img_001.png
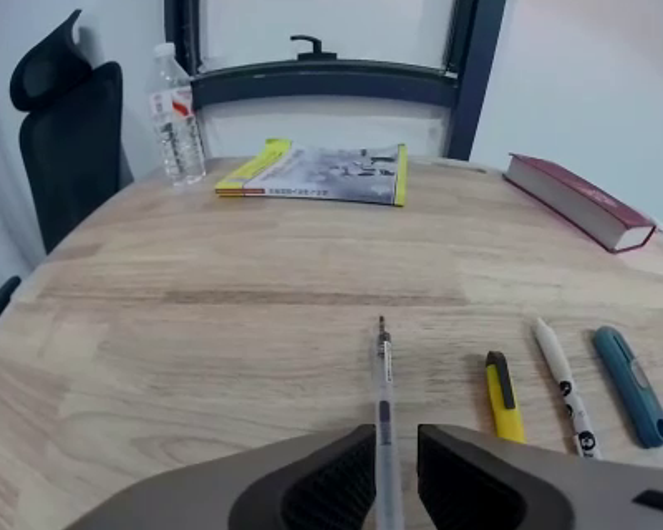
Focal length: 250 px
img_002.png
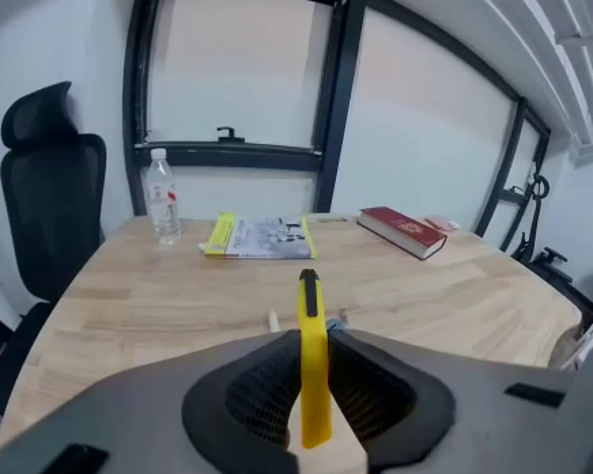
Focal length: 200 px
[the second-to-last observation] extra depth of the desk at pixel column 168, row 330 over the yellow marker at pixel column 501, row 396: 78 millimetres
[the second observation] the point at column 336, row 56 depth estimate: 716 millimetres
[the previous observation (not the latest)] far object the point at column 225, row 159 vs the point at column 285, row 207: the point at column 225, row 159
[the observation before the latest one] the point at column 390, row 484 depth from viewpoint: 92 millimetres
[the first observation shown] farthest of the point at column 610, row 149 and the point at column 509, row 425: the point at column 610, row 149
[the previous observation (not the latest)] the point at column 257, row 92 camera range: 764 millimetres
